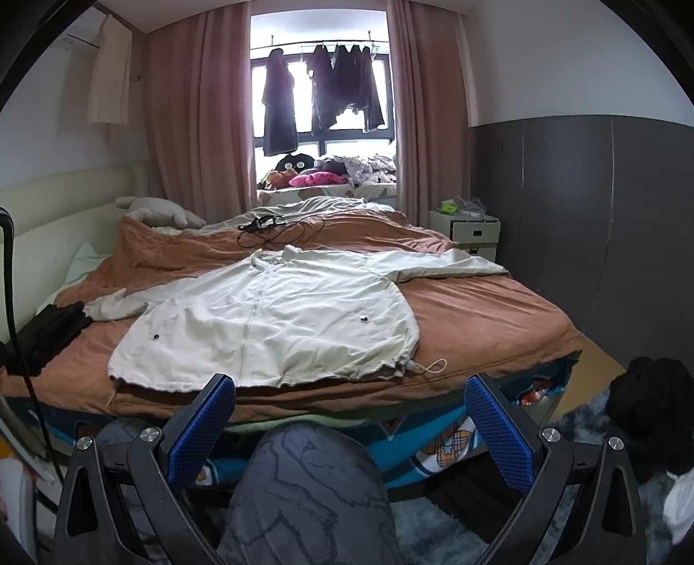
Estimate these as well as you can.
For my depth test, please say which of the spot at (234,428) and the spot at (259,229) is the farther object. The spot at (259,229)
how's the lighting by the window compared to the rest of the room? much brighter, a bit blown out
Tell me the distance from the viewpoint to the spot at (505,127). 1.50 m
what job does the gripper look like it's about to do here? probably folding a jacket
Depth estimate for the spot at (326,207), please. 1.57 m
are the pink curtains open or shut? they're open, pulled to either side of the window.
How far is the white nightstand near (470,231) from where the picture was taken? 1.72 m
